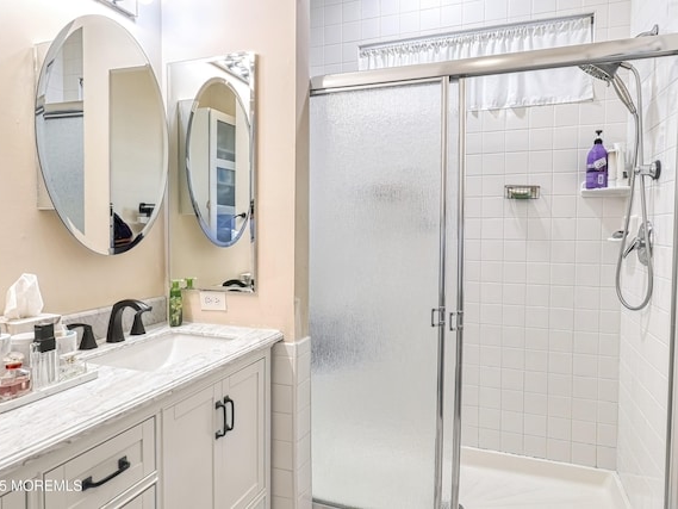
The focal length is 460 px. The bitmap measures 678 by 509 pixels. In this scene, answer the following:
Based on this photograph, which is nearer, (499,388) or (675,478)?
(675,478)

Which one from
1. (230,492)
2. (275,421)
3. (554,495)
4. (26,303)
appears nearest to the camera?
(26,303)

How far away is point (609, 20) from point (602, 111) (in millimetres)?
471

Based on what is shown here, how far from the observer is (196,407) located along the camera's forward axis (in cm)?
141

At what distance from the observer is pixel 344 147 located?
2.01 meters

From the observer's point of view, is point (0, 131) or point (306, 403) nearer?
point (0, 131)

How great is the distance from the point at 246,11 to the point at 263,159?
61cm

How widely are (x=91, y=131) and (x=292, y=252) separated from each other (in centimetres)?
84

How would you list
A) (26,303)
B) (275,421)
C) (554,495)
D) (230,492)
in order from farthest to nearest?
(554,495) → (275,421) → (230,492) → (26,303)

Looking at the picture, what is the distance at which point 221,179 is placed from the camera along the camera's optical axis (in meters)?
1.99

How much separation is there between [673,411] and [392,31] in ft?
8.08

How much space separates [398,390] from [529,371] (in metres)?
1.09

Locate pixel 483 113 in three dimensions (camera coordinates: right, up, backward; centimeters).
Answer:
(84, 82, -269)

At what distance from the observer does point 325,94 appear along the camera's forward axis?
6.63 ft

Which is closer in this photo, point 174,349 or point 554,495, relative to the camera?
point 174,349

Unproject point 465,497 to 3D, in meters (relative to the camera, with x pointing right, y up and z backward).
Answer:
(0.67, -1.30, -2.46)

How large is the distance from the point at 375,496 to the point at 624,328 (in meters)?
1.53

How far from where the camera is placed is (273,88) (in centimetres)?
188

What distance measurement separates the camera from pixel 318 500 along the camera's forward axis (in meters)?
2.15

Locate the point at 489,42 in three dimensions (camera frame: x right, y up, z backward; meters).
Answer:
(0.88, 1.24, -2.69)

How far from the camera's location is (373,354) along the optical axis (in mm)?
2018

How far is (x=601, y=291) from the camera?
250 centimetres

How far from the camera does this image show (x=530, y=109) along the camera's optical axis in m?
2.59
